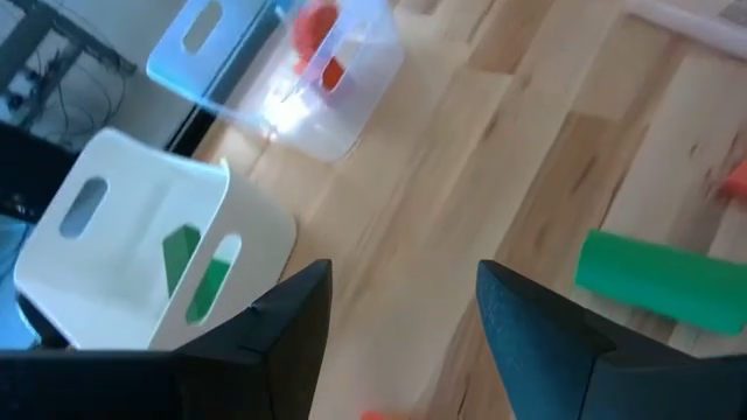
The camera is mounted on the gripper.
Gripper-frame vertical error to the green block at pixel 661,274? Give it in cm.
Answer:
2.4 centimetres down.
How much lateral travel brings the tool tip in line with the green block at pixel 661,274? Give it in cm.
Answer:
11.2 centimetres right.
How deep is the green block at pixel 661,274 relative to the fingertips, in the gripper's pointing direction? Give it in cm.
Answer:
About 4.6 centimetres.
